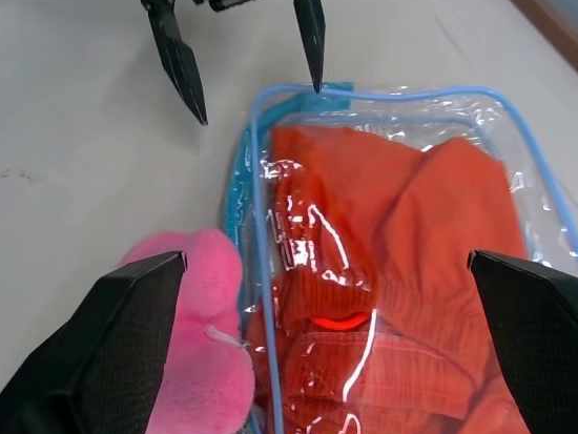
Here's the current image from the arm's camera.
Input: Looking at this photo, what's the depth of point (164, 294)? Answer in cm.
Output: Around 9 cm
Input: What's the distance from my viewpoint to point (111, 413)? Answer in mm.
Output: Around 63 mm
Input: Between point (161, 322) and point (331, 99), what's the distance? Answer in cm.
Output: Around 25 cm
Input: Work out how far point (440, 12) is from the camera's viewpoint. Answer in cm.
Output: Around 44 cm
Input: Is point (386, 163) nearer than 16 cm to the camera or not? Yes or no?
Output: No
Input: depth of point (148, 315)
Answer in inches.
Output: Around 3 in
